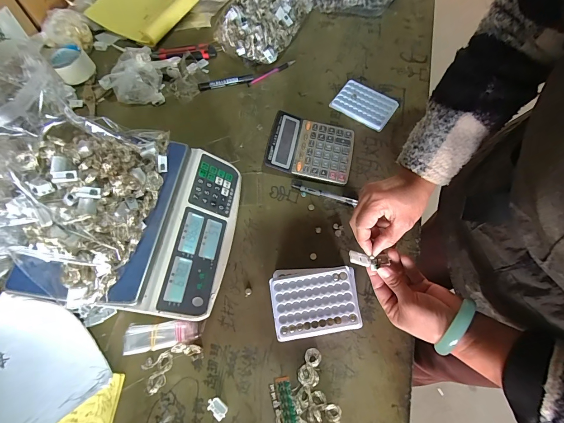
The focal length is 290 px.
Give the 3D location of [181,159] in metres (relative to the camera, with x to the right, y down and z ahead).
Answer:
(-0.166, -0.087, 0.483)

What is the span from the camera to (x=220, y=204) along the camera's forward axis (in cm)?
51.3

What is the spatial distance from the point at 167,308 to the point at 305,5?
2.408 ft

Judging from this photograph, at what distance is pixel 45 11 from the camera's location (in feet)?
2.234

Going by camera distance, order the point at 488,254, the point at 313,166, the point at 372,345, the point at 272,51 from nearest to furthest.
the point at 488,254 → the point at 372,345 → the point at 313,166 → the point at 272,51

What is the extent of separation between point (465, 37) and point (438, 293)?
96.20 inches

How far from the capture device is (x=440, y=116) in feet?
1.163

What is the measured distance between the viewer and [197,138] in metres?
0.614

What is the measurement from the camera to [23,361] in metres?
0.457

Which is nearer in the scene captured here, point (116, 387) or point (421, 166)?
point (421, 166)

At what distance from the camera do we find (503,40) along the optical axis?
0.325m

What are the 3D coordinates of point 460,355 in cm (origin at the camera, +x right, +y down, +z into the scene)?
(20.3, 16.3, 32.6)

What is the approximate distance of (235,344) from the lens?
46.9 centimetres

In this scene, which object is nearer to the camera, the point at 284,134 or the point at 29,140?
the point at 29,140

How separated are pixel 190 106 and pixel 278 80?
0.214m

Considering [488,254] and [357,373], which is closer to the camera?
[488,254]

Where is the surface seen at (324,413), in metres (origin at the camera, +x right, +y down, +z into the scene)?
(0.063, 0.294, 0.425)

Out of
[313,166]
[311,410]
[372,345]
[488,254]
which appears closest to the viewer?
[488,254]

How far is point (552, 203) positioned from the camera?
17.9 centimetres

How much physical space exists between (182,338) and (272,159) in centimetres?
34.2

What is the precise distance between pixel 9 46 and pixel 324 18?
0.727 m

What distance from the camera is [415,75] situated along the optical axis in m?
0.666

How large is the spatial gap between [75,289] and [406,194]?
43.4 cm
